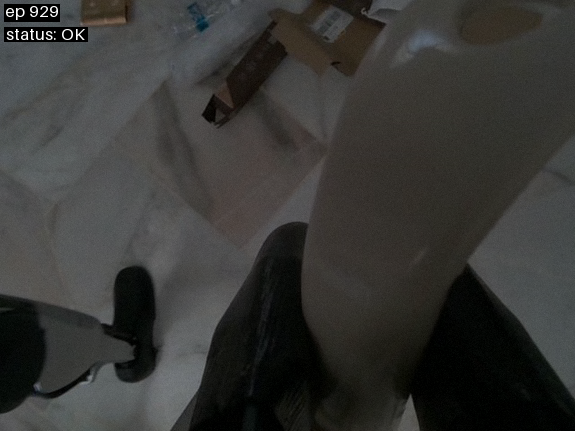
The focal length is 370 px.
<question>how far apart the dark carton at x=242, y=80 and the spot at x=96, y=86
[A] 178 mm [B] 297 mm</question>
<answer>[B] 297 mm</answer>
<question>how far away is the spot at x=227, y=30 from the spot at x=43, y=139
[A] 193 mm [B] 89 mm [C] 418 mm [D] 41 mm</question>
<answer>[C] 418 mm</answer>
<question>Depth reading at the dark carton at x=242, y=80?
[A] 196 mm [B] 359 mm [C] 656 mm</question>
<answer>[C] 656 mm</answer>
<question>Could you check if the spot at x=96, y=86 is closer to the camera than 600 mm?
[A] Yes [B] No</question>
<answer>[B] No</answer>
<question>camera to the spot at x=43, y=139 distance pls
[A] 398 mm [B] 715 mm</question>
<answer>[B] 715 mm</answer>
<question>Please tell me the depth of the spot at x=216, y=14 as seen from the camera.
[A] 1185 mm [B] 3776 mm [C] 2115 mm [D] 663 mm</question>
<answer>[D] 663 mm</answer>
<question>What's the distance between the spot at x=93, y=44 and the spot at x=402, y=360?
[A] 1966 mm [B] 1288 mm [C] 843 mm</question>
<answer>[C] 843 mm</answer>
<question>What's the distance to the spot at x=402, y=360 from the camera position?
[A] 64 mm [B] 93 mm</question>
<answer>[A] 64 mm</answer>
